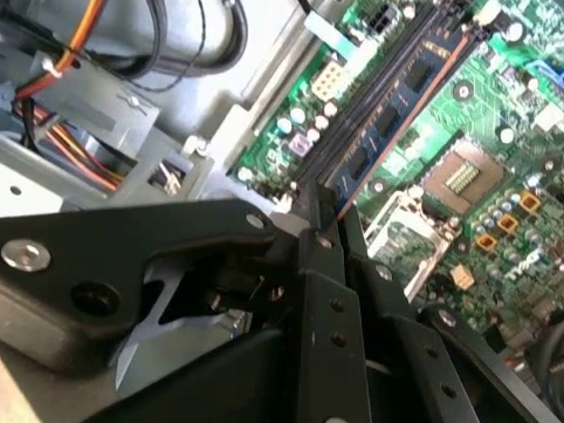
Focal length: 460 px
what depth is the spot at pixel (304, 204) at

Maybe 15 centimetres.

the spot at pixel (221, 362) vs the spot at pixel (421, 321), which is further away

My answer is the spot at pixel (421, 321).

So how far away from us is the spot at pixel (152, 63) in this picture?

The camera is 25 centimetres from the spot at pixel (152, 63).

